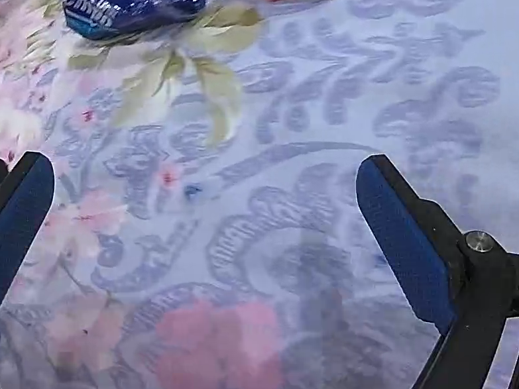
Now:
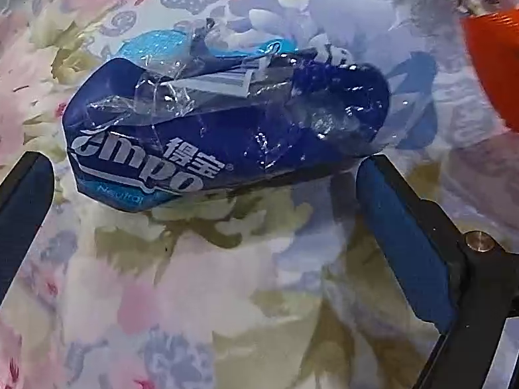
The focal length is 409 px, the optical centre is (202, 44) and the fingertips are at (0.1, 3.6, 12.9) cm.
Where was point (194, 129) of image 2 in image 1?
out of view
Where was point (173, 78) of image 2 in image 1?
out of view
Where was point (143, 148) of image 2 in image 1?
[90, 3]
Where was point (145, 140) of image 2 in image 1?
out of view
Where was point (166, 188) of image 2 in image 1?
[99, 24]
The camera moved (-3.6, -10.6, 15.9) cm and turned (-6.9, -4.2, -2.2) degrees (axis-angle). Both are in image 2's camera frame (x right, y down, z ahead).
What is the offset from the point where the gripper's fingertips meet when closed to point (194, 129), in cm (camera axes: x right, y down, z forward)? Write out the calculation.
In image 1: out of view, so can't triangulate
Depth ≈ 11.9 cm
Right of the camera = (x − centre x) × depth / focal length = (194 − 202) × 11.9 / 409 = -0.2 cm
Down from the camera = (y − centre y) × depth / focal length = (129 − 44) × 11.9 / 409 = 2.5 cm
Offset = (right, down, depth) − fingertips = (-0.2, 2.5, 11.9) − (0.1, 3.6, 12.9) = (-0.3, -1.1, -1.0) cm
Is that point where the fingertips would close? maybe
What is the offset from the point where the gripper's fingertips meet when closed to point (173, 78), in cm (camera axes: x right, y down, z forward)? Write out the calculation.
In image 1: out of view, so can't triangulate
Depth ≈ 12.9 cm
Right of the camera = (x − centre x) × depth / focal length = (173 − 202) × 12.9 / 409 = -0.9 cm
Down from the camera = (y − centre y) × depth / focal length = (78 − 44) × 12.9 / 409 = 1.1 cm
Offset = (right, down, depth) − fingertips = (-0.9, 1.1, 12.9) − (0.1, 3.6, 12.9) = (-1.0, -2.5, 0.0) cm
Is that point where the fingertips would close? no
